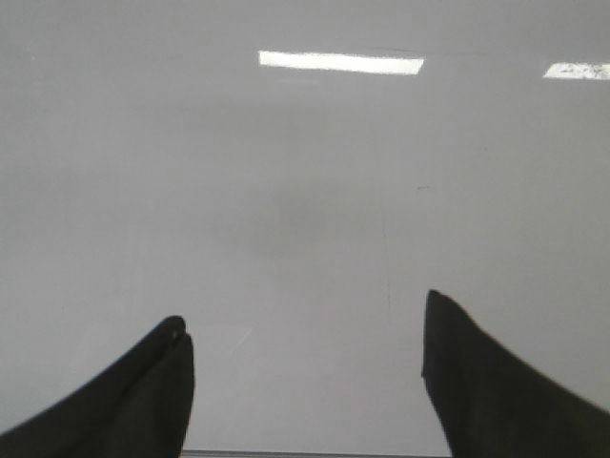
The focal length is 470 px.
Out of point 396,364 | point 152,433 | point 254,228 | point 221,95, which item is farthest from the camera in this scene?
point 396,364

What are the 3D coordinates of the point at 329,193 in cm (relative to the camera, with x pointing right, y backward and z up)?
(2.1, -36.0, 1.9)

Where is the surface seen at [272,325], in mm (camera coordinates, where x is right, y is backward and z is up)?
(-25, -388, -89)

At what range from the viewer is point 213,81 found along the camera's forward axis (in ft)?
1.121

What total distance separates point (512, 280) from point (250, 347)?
0.219 m

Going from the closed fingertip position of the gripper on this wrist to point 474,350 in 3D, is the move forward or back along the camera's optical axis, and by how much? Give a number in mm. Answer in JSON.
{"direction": "back", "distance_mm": 26}

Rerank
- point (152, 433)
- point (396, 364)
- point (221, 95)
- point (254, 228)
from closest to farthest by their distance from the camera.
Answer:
point (152, 433)
point (221, 95)
point (254, 228)
point (396, 364)

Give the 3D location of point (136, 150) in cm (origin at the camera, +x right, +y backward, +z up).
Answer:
(-12.4, -35.4, 5.1)

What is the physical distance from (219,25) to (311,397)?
30.6cm

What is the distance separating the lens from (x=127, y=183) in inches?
14.19

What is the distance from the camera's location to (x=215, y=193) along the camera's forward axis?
36.1cm

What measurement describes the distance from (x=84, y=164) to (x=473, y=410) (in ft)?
1.120

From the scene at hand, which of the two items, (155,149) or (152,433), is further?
(155,149)

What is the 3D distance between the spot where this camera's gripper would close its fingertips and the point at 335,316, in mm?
274

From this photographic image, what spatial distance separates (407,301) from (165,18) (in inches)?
10.99

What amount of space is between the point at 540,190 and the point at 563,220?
31 millimetres

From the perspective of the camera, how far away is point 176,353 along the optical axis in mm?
102

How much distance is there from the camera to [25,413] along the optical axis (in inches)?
16.25

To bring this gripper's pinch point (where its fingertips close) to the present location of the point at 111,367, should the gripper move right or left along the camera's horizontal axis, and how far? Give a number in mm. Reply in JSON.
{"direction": "left", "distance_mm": 39}

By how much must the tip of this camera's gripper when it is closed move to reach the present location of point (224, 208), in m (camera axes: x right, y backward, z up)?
(-0.063, -0.247, 0.039)

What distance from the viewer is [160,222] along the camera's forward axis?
368 mm

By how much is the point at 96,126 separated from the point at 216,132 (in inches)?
3.49

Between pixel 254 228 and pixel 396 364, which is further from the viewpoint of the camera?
pixel 396 364

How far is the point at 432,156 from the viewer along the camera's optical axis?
35.3 cm

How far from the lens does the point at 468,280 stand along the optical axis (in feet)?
1.233

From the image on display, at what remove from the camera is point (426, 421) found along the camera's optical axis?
0.411 m
